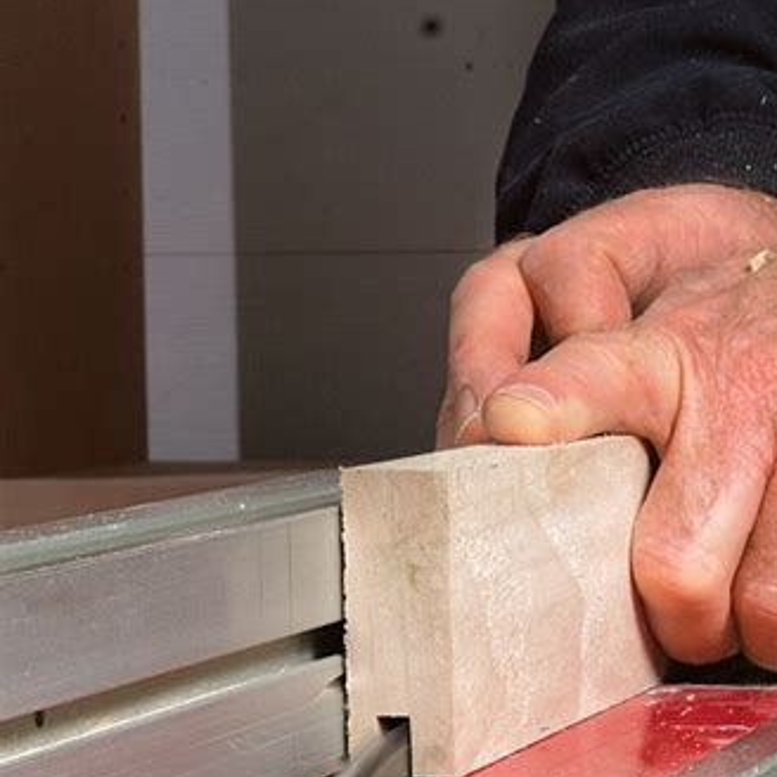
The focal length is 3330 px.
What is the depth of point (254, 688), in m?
0.894
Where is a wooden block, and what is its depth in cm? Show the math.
Pixel: (493, 595)
Edge pixels: (361, 745), (612, 439)
Size in the image = sqrt((612 - 361)**2 + (745 - 439)**2) = 396 px
Real size ~ 11.0 cm
Depth = focal length * real size / size in the image = 3330 * 11.0 / 396 = 92.5 cm
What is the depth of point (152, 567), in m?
0.848
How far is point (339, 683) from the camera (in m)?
0.927
